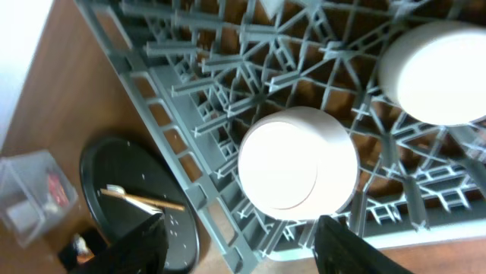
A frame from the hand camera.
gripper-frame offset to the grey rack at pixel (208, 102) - left 4.8cm; down 3.0cm; forward 26.5cm
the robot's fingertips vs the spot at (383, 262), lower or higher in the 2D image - higher
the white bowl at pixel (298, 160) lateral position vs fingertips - right 5.2cm
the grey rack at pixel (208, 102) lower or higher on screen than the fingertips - higher
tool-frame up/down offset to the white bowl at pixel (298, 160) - down 4.3cm
